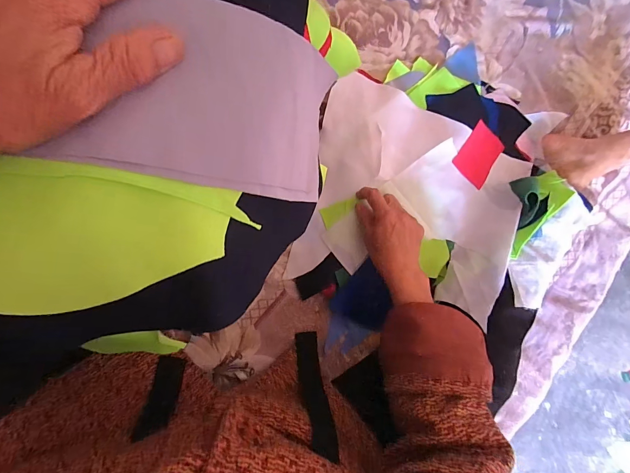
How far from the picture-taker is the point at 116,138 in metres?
0.170

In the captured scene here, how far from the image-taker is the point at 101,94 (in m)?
0.158

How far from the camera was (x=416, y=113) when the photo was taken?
0.494 metres

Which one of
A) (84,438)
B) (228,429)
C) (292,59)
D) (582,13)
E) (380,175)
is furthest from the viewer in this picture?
(582,13)

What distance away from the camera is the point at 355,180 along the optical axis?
476 mm

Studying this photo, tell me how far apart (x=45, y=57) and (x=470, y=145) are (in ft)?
1.708

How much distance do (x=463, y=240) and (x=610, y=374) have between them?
3.759ft

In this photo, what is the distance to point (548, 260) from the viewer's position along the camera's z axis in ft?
1.515

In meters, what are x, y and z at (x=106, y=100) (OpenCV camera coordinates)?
(-0.101, -0.066, 0.161)

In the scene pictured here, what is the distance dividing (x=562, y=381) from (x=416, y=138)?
1160 millimetres

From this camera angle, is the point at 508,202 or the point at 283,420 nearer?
the point at 283,420

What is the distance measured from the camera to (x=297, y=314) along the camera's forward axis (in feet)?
1.621

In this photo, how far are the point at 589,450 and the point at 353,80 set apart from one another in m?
1.456

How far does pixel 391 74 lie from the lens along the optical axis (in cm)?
52.5

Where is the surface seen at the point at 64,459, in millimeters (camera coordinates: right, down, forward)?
(-245, 219, 325)

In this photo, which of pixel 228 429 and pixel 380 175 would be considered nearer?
pixel 228 429

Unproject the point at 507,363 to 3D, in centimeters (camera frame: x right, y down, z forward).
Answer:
(25.4, 16.6, 41.6)

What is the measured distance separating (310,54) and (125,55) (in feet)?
0.362

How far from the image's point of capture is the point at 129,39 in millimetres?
158

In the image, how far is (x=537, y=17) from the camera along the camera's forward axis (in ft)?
1.856

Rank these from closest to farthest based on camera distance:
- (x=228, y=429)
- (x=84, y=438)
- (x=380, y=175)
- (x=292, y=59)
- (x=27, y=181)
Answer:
(x=27, y=181) → (x=292, y=59) → (x=228, y=429) → (x=84, y=438) → (x=380, y=175)

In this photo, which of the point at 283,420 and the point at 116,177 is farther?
the point at 283,420

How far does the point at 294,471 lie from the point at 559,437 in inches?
52.13
